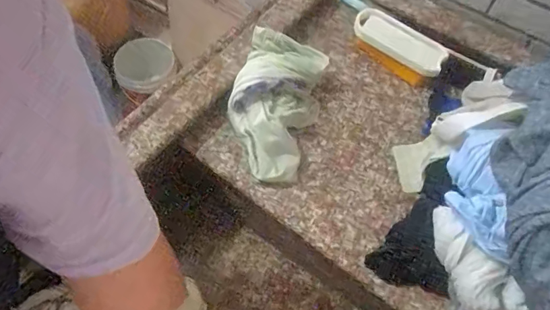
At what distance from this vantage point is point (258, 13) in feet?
2.17

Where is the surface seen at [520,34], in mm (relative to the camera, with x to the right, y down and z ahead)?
(374, -184, 677)

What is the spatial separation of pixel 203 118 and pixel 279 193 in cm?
13.7

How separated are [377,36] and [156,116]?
1.153ft

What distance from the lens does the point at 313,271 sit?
637 mm

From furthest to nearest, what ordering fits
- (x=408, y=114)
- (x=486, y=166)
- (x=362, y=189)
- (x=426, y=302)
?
(x=408, y=114) → (x=362, y=189) → (x=426, y=302) → (x=486, y=166)

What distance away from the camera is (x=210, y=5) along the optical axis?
132.5cm

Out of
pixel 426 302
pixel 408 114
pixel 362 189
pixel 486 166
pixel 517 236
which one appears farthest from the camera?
pixel 408 114

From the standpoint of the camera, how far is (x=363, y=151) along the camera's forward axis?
0.61m

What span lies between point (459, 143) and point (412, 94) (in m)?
0.17

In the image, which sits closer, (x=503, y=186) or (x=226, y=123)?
(x=503, y=186)

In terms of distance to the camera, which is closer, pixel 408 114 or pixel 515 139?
pixel 515 139

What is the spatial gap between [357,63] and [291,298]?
36.2cm

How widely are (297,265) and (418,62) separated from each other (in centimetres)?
35.0

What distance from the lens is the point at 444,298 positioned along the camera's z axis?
53.1cm

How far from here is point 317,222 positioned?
551 millimetres

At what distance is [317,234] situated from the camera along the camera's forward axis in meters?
0.54

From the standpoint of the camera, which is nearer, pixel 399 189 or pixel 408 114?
pixel 399 189

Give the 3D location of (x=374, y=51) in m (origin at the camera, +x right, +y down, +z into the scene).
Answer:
(0.151, -0.157, 0.677)

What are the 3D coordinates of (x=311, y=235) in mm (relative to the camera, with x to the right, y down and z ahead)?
(44, 98, 543)

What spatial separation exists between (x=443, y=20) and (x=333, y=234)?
14.96 inches

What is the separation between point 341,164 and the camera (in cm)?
59.5

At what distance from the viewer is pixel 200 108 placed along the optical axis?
1.865 feet
